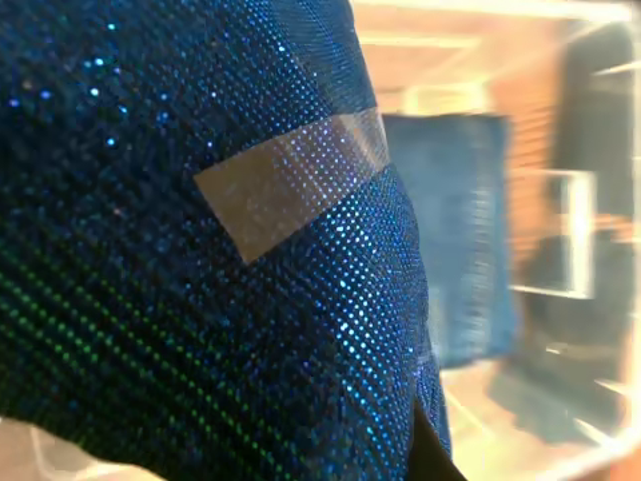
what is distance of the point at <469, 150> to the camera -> It's about 299 mm away.
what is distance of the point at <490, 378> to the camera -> It's about 389 mm away.
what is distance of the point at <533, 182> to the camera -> It's about 393 mm away.
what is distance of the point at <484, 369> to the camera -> It's about 388 mm away.
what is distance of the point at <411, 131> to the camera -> It's about 292 mm away.
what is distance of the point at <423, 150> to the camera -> It's about 289 mm away.
